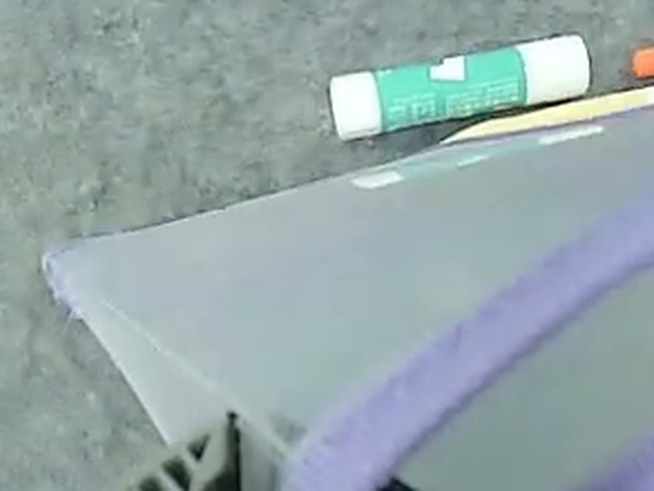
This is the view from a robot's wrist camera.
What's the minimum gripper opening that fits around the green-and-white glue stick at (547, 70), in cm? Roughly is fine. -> 2 cm.
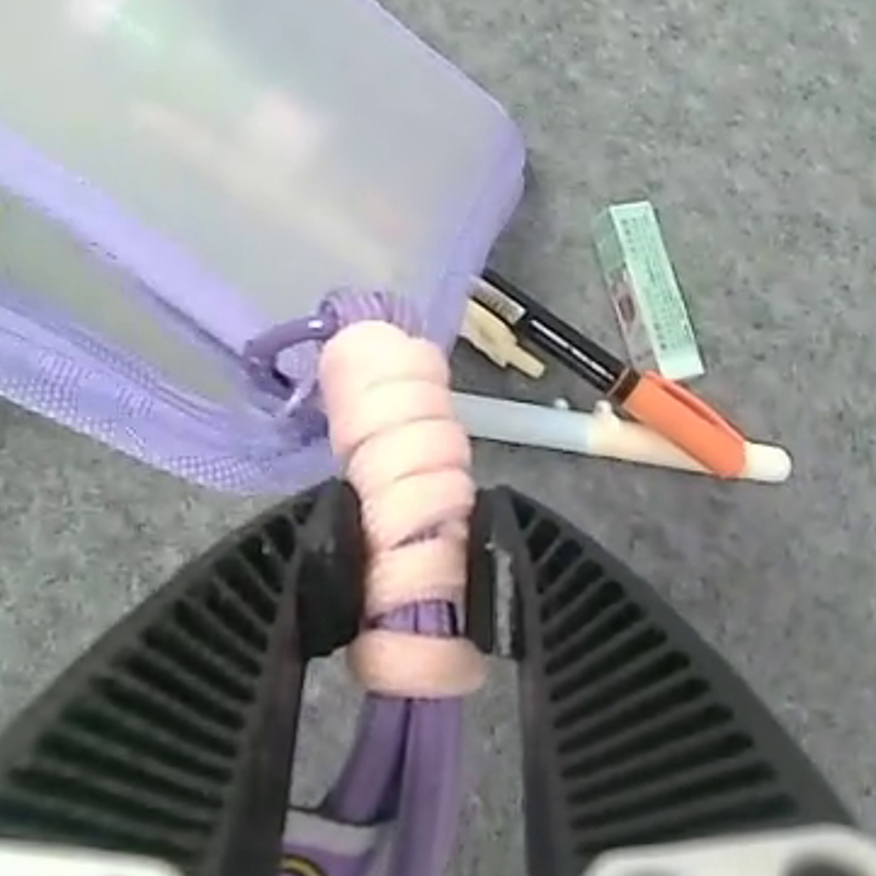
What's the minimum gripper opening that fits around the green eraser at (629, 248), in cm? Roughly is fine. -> 2 cm.
